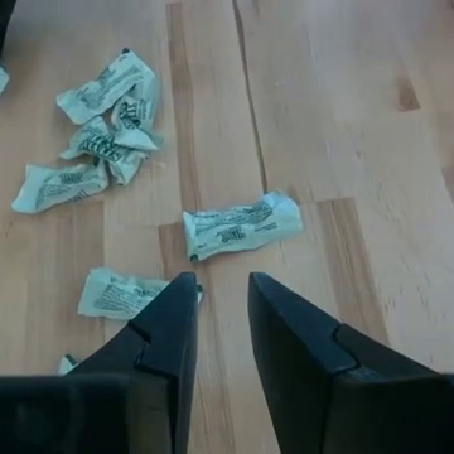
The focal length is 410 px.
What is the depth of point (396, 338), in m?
0.179
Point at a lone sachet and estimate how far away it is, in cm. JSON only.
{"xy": [241, 226], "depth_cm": 20.3}
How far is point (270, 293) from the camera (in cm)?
9.0
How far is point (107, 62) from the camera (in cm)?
26.2
